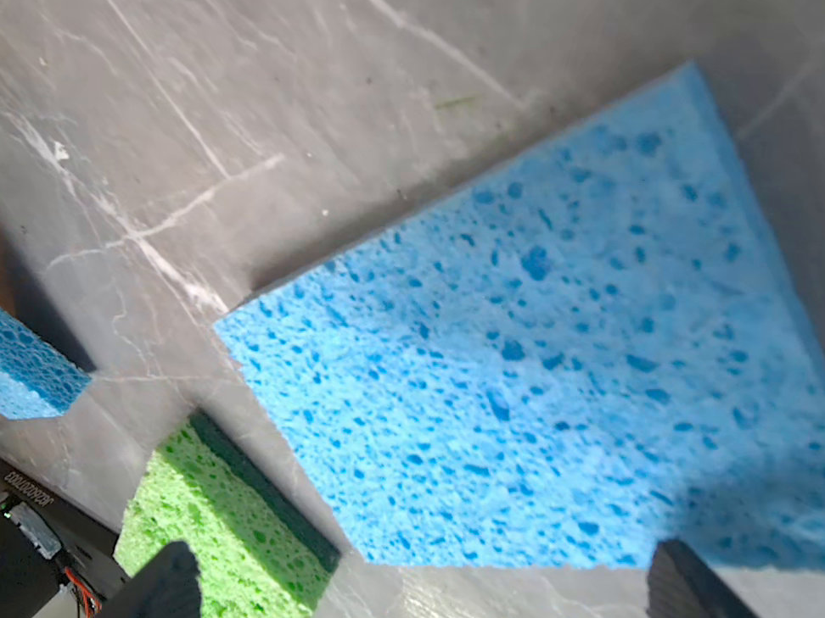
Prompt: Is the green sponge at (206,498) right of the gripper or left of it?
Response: left

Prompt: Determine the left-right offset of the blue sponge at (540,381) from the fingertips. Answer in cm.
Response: right 2.2 cm

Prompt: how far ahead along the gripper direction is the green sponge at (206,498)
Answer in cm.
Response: about 6.6 cm

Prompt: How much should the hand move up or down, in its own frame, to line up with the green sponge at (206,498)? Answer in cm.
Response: down 6.0 cm

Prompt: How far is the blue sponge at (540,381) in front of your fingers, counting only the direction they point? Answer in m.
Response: about 0.017 m

